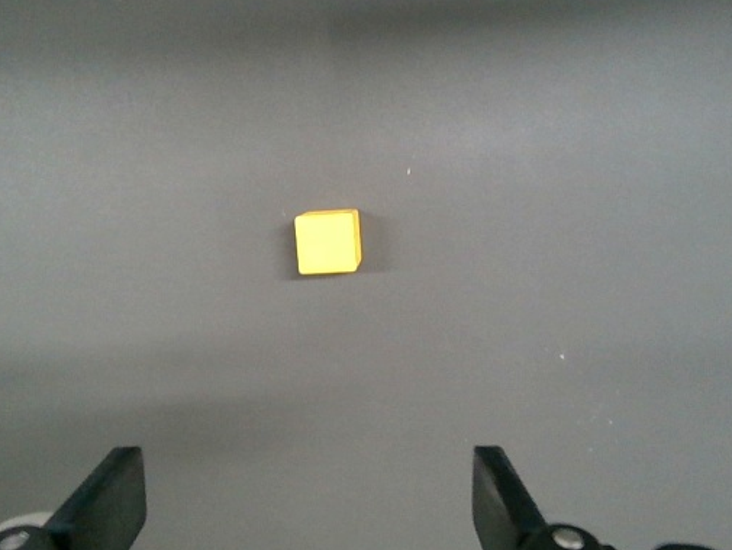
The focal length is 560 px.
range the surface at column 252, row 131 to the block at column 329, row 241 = 13.0 cm
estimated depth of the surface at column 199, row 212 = 51.8 cm
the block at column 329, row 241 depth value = 47.8 cm
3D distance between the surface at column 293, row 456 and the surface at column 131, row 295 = 22.5 cm
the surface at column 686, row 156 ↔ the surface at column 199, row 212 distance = 45.6 cm
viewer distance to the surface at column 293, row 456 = 56.1 cm
